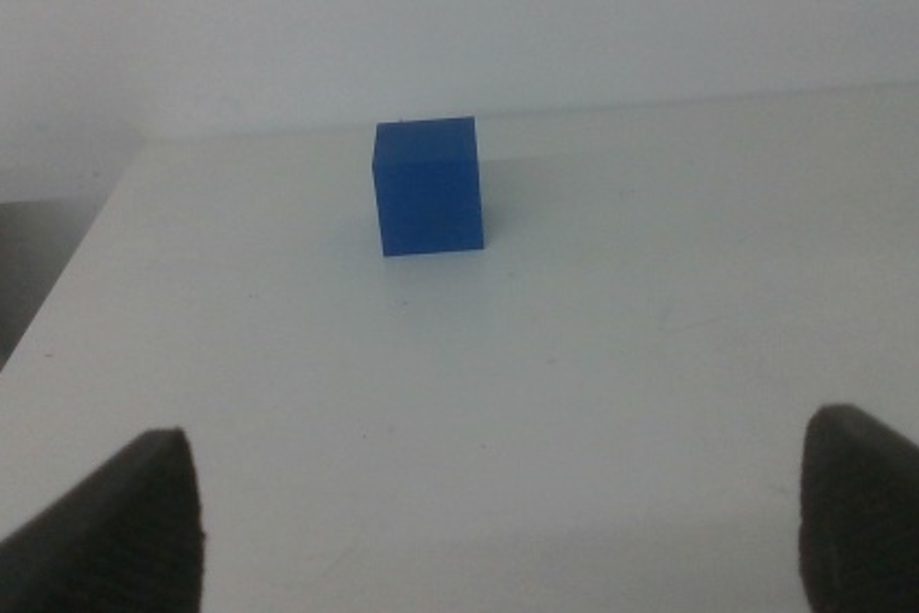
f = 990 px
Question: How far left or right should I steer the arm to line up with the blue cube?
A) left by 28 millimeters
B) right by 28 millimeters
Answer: A

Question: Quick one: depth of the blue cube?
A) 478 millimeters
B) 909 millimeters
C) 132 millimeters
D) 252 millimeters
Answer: A

